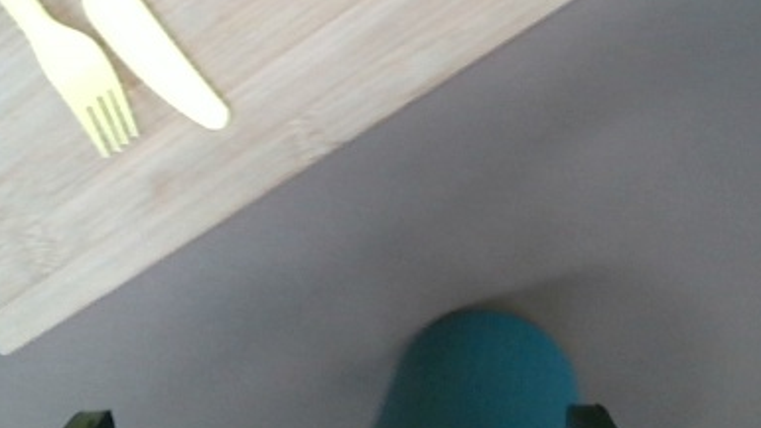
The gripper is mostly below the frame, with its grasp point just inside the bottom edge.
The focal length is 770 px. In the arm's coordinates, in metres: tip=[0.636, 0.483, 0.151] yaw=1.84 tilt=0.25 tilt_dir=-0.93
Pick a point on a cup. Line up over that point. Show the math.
Cup: at (478, 417)
Spot straight below the gripper: (448, 217)
Error right in the image ≈ 0.021 m
Error up in the image ≈ -0.040 m
Image right, in the arm's axes = (cos(yaw), sin(yaw)) = (cos(1.84), sin(1.84)) = (-0.266, 0.964)
Image up, in the arm's axes = (-sin(yaw), cos(yaw)) = (-0.964, -0.266)
Move = error right × image right + error up × image up = 0.021 × (-0.266, 0.964) + (-0.040) × (-0.964, -0.266) = (0.033, 0.031) m
Target = tip + move = (0.636, 0.483) + (0.033, 0.031) = (0.669, 0.514) m
Distance to move = √(0.033² + 0.031²) = 0.045 m
Lined up already (within 0.02 m)? 0.045 ≥ 0.02, so no
